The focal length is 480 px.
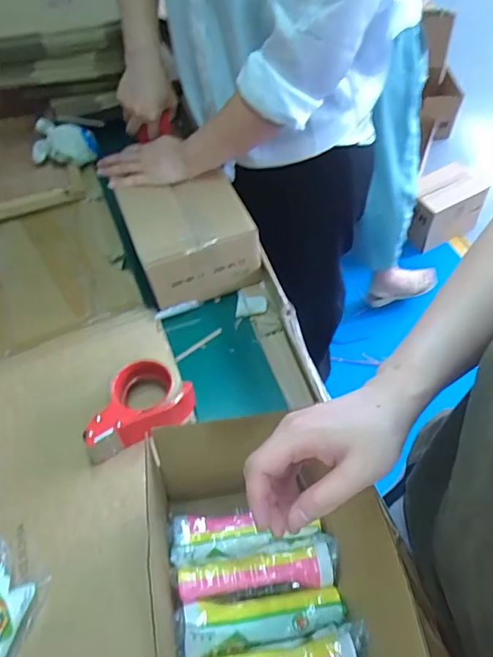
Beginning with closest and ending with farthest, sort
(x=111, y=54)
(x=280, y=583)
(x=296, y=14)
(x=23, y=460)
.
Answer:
1. (x=280, y=583)
2. (x=296, y=14)
3. (x=23, y=460)
4. (x=111, y=54)

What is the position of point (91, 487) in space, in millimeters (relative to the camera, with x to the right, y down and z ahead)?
(-195, 201, 606)

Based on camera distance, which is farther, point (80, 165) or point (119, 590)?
point (80, 165)

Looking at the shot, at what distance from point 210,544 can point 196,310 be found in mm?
368

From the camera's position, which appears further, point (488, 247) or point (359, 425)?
point (488, 247)

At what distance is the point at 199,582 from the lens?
0.481 metres

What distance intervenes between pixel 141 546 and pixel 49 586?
0.344 feet

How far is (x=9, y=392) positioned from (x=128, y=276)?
25.3 cm

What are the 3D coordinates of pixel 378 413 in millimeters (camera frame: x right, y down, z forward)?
(92, 60, 331)

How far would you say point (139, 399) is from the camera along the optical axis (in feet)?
2.165

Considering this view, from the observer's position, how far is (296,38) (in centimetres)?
58.3

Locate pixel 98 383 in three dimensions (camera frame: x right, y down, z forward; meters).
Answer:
(-0.211, 0.079, 0.695)

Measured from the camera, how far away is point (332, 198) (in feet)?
2.966

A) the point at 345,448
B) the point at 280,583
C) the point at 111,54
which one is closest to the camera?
the point at 345,448

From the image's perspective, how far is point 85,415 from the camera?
26.51 inches

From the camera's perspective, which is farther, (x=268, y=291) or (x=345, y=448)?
(x=268, y=291)

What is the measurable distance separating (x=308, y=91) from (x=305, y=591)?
1.966ft

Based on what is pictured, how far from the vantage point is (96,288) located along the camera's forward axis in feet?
2.562

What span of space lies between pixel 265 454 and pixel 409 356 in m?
0.132

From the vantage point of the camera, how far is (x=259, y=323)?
74.0cm

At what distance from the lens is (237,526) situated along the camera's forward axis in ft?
1.683

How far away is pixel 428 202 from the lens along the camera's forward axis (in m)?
1.638

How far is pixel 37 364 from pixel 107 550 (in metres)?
0.298
